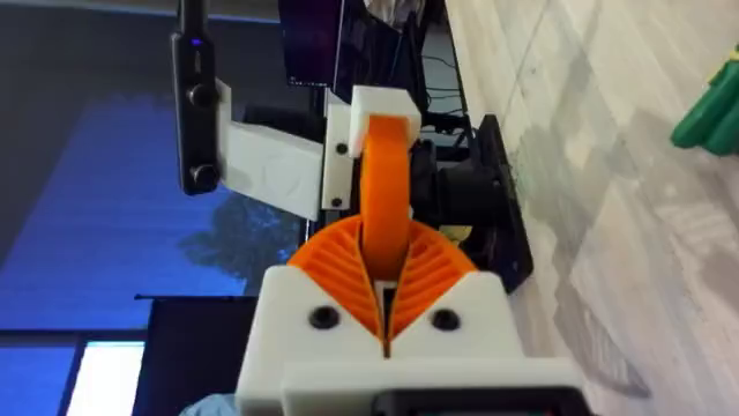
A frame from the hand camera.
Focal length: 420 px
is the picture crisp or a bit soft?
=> a bit soft and blurry
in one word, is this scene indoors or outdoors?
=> indoors
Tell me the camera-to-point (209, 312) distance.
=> about 2.00 meters
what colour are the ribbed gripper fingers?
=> orange
